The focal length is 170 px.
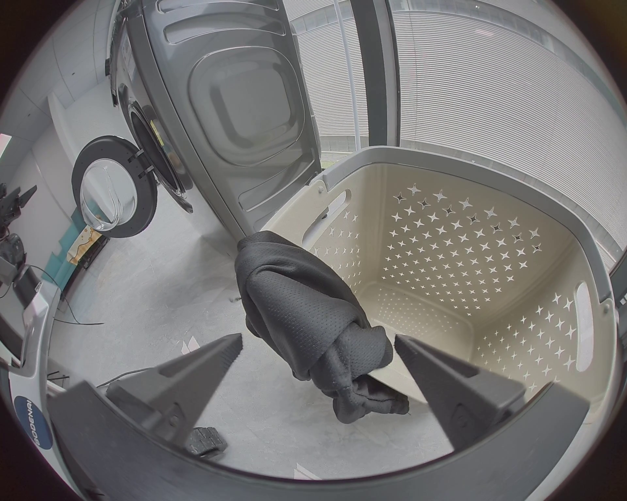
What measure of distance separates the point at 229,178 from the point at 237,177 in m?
0.019

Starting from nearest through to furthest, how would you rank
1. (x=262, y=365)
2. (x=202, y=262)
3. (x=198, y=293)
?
(x=262, y=365) < (x=198, y=293) < (x=202, y=262)

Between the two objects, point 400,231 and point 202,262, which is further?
point 202,262

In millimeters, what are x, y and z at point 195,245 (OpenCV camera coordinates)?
(-635, -25, 789)

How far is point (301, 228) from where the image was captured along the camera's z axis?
179 mm

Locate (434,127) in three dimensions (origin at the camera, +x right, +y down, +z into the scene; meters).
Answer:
(0.434, -0.443, 0.447)

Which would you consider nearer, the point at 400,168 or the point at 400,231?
the point at 400,168

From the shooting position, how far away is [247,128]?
29.5 cm

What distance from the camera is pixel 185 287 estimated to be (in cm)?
60.6

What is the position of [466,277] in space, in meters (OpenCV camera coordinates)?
(0.299, 0.055, 0.261)

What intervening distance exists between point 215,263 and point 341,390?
28.83 inches

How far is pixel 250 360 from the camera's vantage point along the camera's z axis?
1.269 ft

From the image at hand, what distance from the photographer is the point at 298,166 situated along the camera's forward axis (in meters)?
0.460

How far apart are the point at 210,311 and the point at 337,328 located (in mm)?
593

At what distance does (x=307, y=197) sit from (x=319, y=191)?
0.021 metres

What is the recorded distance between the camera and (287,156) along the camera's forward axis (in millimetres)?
414

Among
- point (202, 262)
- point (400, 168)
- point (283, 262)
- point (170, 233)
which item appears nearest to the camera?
point (283, 262)

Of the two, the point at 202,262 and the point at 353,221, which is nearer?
the point at 353,221

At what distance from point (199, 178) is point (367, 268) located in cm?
40.7

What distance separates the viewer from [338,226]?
0.797 ft

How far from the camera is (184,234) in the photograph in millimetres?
896

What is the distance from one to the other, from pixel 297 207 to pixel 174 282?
811mm

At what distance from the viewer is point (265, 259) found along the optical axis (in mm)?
115
